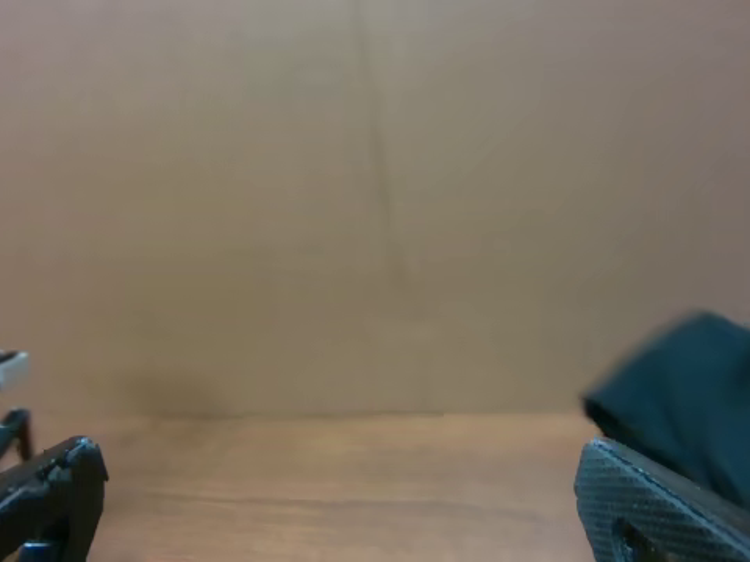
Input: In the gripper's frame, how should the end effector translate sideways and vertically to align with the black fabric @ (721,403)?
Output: 22.8 cm to the right and 12.3 cm down
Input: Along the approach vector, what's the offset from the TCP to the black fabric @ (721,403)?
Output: 17.3 cm
